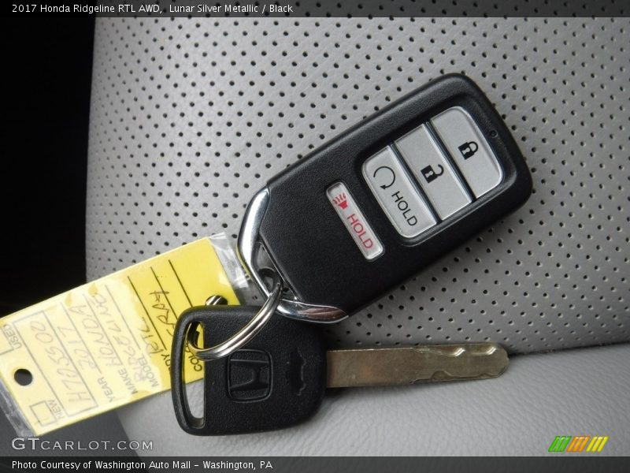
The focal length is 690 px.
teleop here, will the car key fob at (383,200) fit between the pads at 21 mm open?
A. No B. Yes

A

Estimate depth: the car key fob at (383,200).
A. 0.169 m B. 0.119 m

A

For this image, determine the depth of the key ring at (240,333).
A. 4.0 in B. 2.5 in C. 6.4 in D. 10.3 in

C

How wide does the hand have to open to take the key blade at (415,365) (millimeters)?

9 mm

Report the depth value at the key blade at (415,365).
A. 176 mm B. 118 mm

A

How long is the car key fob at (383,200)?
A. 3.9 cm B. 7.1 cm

B

